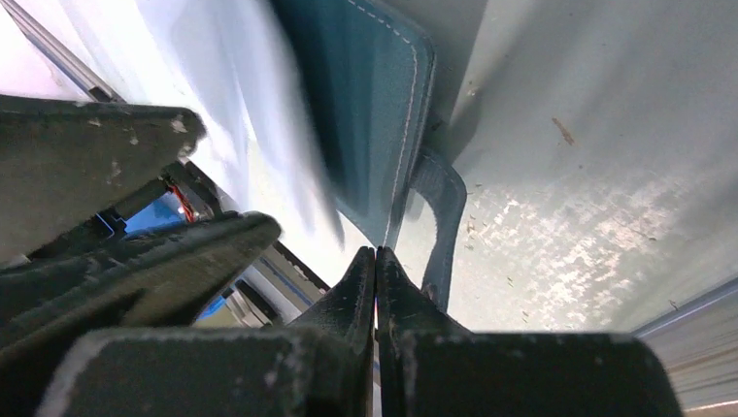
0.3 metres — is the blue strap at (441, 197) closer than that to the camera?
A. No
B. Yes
B. Yes
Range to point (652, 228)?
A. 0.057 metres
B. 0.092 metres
B. 0.092 metres
